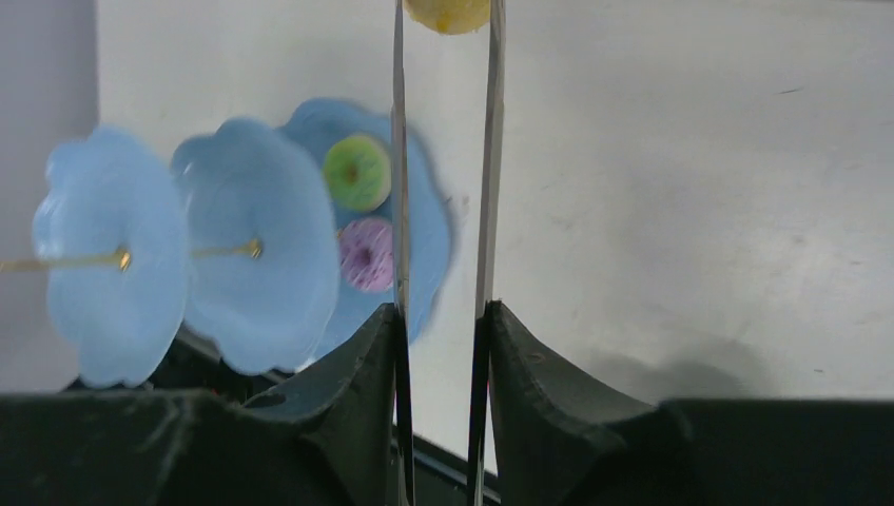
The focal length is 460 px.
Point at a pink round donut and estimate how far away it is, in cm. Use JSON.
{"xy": [367, 234], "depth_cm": 39.9}
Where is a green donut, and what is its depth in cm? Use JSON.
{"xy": [358, 160], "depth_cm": 39.5}
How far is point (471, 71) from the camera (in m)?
0.369
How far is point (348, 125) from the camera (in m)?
0.417
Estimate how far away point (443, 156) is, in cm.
39.2
